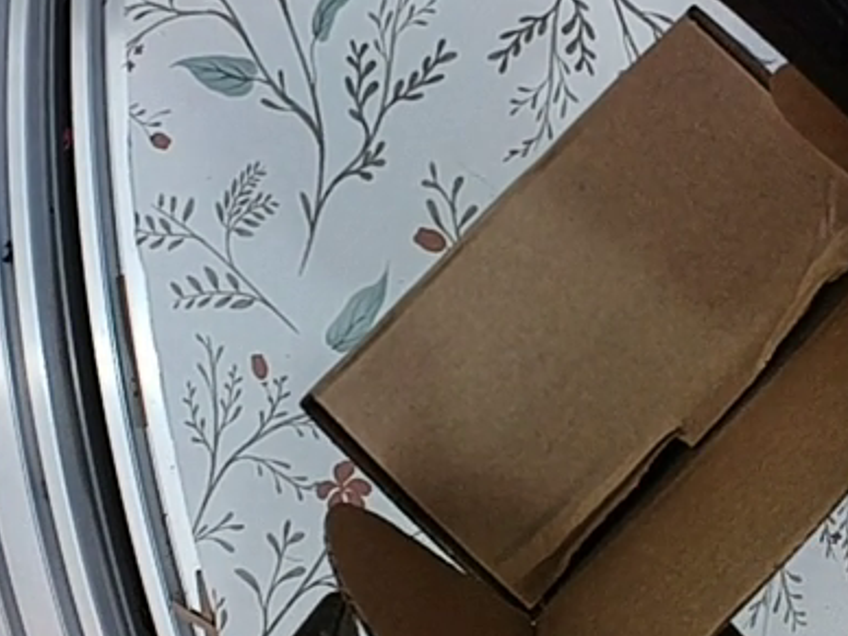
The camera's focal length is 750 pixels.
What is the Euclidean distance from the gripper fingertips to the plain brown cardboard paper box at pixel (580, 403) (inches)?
1.8 in

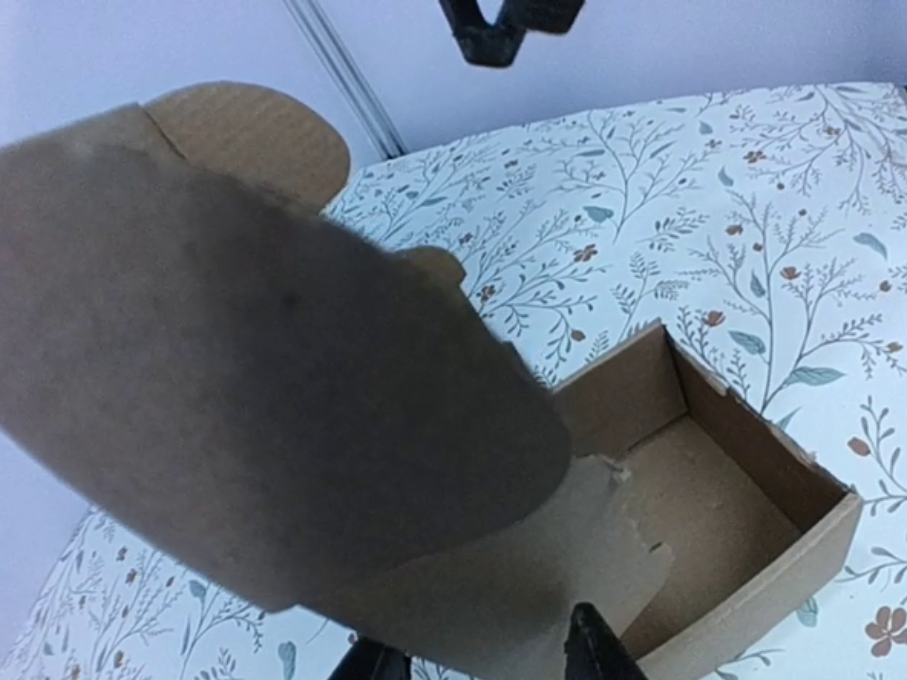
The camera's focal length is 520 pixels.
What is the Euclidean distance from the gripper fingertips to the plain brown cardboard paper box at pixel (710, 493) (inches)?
5.4 in

